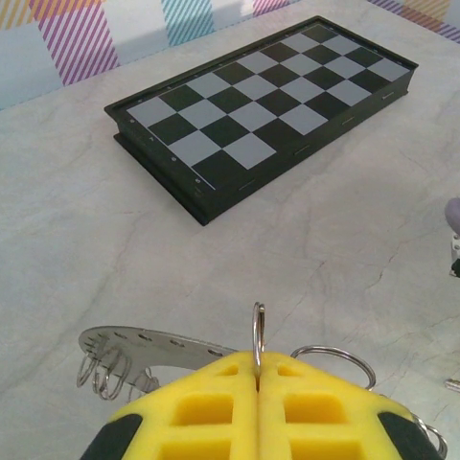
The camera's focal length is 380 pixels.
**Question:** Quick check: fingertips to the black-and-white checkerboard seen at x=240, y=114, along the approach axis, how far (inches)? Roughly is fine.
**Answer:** about 14 inches

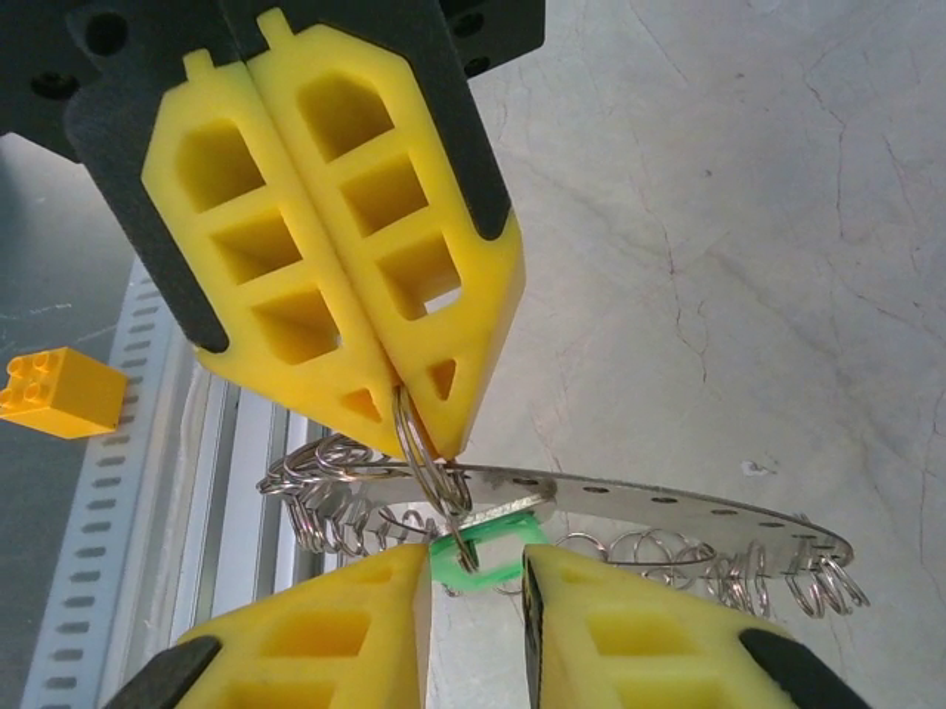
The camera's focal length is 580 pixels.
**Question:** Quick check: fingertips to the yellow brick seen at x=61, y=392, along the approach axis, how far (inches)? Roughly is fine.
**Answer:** about 7 inches

